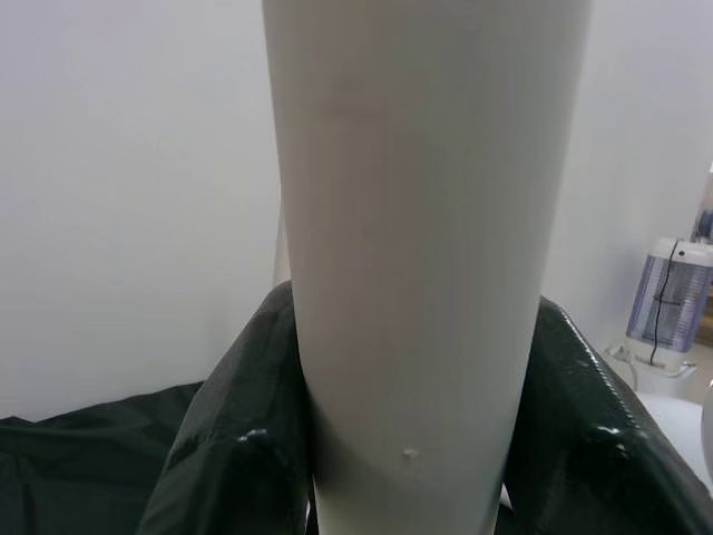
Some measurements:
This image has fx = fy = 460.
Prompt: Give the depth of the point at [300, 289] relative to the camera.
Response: Roughly 61 mm

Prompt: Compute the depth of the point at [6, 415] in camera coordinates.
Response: Roughly 464 mm

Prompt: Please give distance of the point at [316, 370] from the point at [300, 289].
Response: Roughly 11 mm

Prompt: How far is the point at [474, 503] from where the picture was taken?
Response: Roughly 67 mm

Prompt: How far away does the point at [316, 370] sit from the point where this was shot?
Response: Roughly 62 mm

